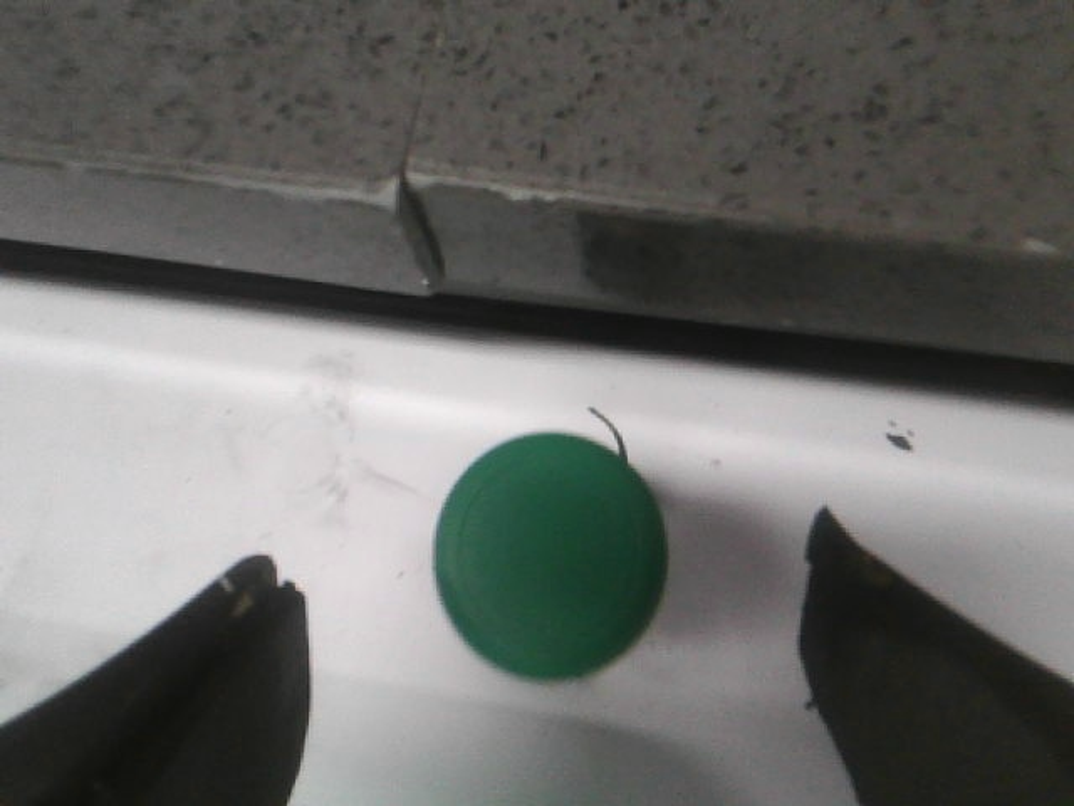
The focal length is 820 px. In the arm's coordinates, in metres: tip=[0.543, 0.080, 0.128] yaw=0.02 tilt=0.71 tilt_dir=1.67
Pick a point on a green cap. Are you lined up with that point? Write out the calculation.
Green cap: pixel (551, 554)
Going straight down, the gripper lands at: (560, 618)
Offset right in the image ~ -0.002 m
Offset up in the image ~ 0.010 m
Image right, in the arm's axes = (cos(yaw), sin(yaw)) = (cos(0.02), sin(0.02)) = (1.000, 0.020)
Image up, in the arm's axes = (-sin(yaw), cos(yaw)) = (-0.020, 1.000)
Move = offset right * image right + offset up * image up = -0.002 * (1.000, 0.020) + 0.010 * (-0.020, 1.000) = (-0.002, 0.010) m
Goal = tip + move = (0.543, 0.080) + (-0.002, 0.010) = (0.541, 0.090) m
Length of the move = sqrt((-0.002)**2 + 0.010**2) = 0.010 m
Lined up (within 0.02 m)? 0.010 < 0.02, so yes
